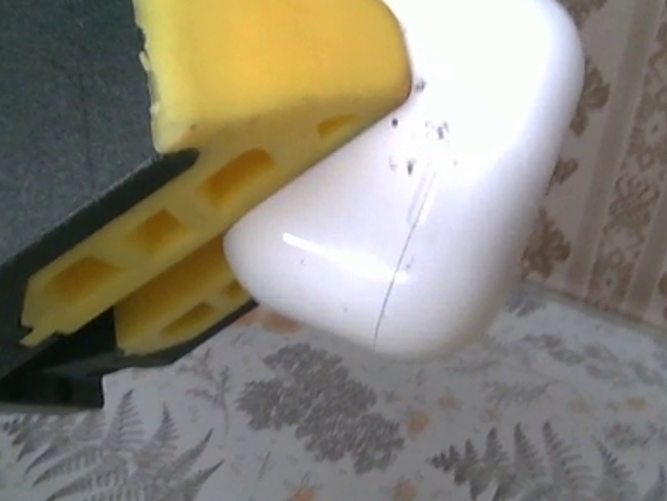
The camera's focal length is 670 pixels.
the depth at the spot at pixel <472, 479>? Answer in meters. 0.409 m
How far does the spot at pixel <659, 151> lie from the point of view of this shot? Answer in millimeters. 494 mm
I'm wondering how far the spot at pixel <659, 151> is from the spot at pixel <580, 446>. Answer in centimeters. 22.3 cm
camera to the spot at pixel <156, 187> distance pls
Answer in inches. 3.1 in
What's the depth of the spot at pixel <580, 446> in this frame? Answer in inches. 16.9 in
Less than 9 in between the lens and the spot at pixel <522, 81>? yes
